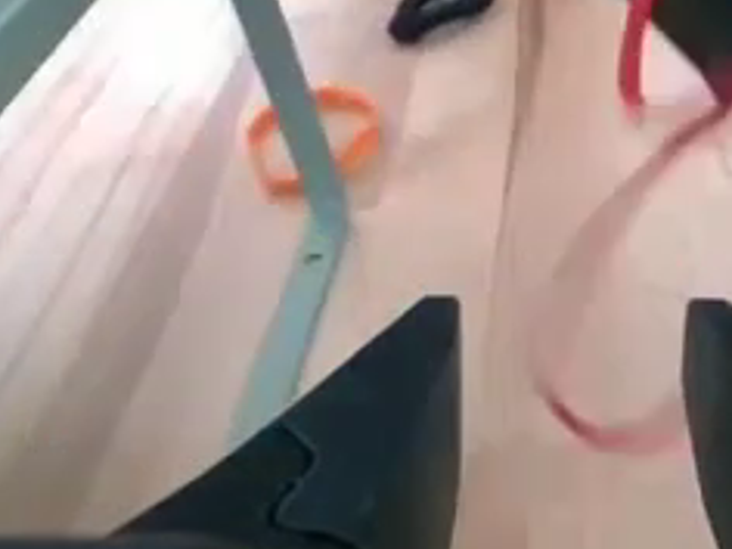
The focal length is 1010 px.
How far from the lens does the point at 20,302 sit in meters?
0.39

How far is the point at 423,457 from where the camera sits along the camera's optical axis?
0.08 meters

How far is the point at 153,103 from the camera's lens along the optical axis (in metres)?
0.47

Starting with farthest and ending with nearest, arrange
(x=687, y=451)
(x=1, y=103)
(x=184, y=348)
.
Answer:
(x=184, y=348)
(x=687, y=451)
(x=1, y=103)

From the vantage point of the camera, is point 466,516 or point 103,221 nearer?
point 466,516

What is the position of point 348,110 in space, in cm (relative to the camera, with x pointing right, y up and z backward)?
(-0.6, 7.1, -42.8)

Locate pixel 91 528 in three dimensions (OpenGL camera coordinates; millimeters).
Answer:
(-76, -71, -302)

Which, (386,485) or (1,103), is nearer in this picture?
(386,485)

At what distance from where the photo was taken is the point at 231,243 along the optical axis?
1.252 ft

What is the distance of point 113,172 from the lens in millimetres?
438

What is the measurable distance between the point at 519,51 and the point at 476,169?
0.08m

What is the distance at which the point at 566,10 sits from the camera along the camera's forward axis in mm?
446

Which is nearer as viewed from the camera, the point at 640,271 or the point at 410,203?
the point at 640,271

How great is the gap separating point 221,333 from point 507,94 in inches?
6.04

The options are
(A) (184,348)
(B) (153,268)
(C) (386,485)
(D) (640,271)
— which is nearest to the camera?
(C) (386,485)

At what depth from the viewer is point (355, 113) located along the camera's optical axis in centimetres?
42.5

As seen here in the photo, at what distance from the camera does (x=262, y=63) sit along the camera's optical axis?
1.080 ft

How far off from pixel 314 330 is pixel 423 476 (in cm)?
25.6

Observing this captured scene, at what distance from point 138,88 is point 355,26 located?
4.21 inches

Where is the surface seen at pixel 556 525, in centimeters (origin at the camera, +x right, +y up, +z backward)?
(5.0, -6.4, -26.2)

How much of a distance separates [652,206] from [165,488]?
0.590ft

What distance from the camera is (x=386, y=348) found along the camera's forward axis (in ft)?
0.30

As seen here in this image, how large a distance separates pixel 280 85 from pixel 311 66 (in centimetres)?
12.9
